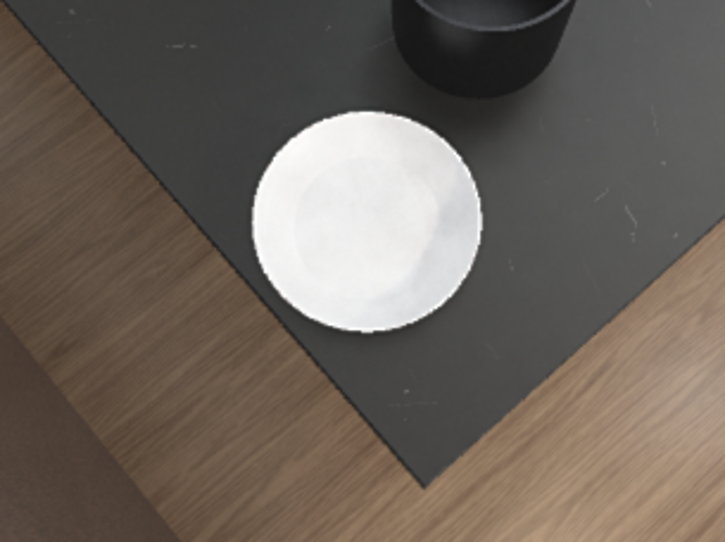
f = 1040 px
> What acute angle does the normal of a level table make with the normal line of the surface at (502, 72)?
88 deg
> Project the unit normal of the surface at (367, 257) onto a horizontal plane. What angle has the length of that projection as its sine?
0 deg
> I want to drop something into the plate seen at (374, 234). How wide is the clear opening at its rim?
15.8 centimeters
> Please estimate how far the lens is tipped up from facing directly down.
14 deg
